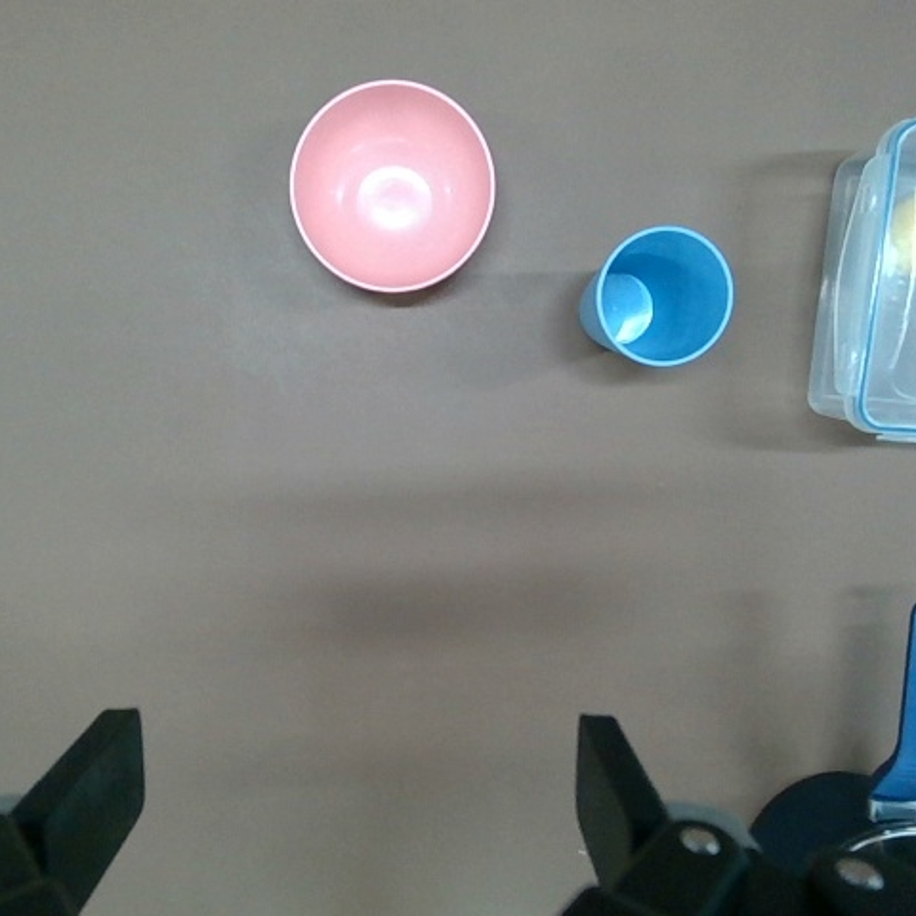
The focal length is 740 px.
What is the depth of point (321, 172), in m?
0.503
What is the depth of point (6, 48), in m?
0.520
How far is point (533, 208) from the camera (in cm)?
53.9
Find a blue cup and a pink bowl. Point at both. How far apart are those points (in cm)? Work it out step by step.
Blue cup: at (659, 304), depth ≈ 53.4 cm
Pink bowl: at (392, 163), depth ≈ 51.8 cm
Offset in the image plane ≈ 21.6 cm
Depth offset = 53.4 − 51.8 = 1.6 cm
Total distance = √(offset in the image plane² + depth offset²) = √(21.6² + 1.6²) = 21.7 cm
